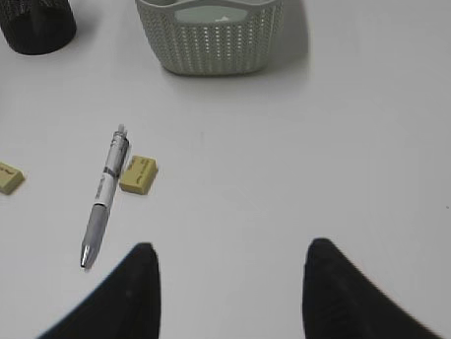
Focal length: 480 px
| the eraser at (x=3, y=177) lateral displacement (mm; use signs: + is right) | -188 |
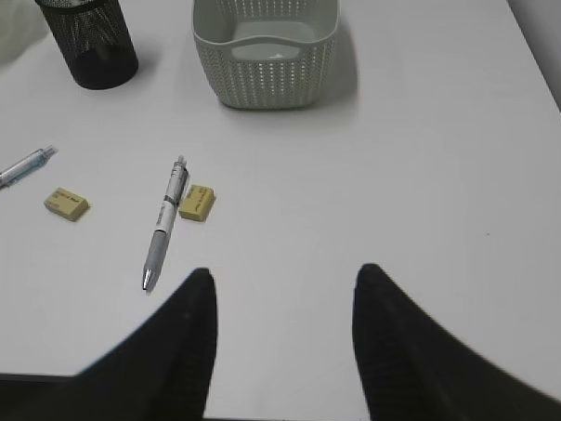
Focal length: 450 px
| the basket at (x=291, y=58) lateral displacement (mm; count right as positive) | 10 |
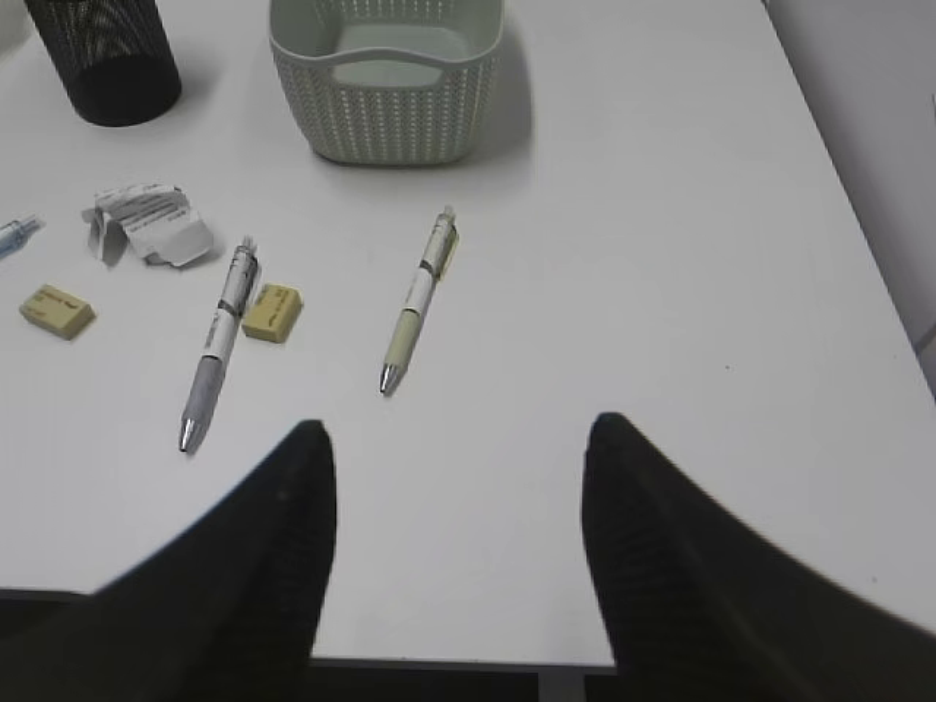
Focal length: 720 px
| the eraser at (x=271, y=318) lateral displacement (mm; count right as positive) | -103 |
